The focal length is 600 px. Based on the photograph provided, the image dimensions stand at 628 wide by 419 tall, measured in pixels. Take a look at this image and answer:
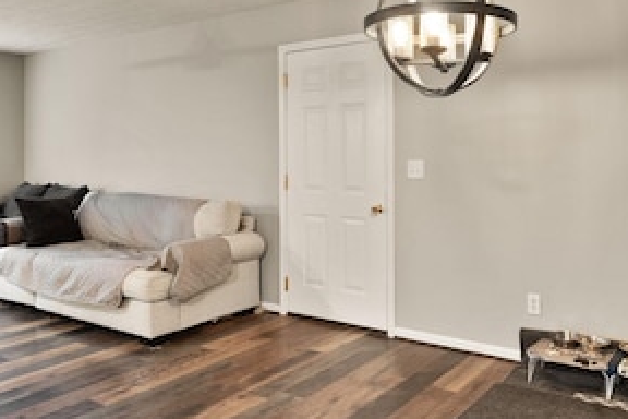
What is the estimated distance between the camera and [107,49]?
595 centimetres

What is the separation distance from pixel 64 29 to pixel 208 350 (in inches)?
133

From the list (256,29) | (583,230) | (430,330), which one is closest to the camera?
(583,230)

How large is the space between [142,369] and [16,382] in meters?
0.64

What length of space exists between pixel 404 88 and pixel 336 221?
3.55 ft

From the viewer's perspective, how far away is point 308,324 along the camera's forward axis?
4494 mm

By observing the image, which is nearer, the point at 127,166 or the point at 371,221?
the point at 371,221

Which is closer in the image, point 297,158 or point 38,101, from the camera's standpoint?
point 297,158

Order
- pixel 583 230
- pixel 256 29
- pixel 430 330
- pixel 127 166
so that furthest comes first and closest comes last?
1. pixel 127 166
2. pixel 256 29
3. pixel 430 330
4. pixel 583 230

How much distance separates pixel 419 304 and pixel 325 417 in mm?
1253

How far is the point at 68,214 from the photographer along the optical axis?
5.57 m

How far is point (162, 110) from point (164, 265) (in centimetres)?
188

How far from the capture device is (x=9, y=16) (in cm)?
503

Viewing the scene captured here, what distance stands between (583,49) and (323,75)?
5.98 feet

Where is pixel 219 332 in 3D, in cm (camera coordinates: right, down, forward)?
(-64, 84, 436)

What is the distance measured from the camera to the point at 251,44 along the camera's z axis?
4.75 metres

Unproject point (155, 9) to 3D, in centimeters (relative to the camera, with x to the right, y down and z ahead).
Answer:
(-124, -159, 478)

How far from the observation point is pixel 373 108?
4.06 m

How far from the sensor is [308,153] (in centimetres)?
447

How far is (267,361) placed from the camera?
3734mm

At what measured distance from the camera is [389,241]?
4.08 meters

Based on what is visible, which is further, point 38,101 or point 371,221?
point 38,101

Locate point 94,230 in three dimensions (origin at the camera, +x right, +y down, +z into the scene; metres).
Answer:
(-1.95, 0.16, 5.64)
